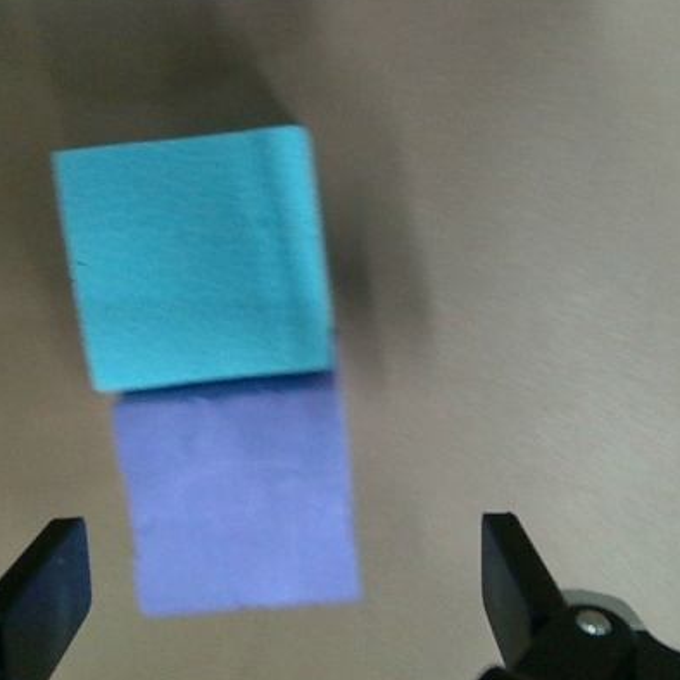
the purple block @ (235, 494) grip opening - 5.9 centimeters
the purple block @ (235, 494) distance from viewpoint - 17.3 centimeters
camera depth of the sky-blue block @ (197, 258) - 16.3 centimeters
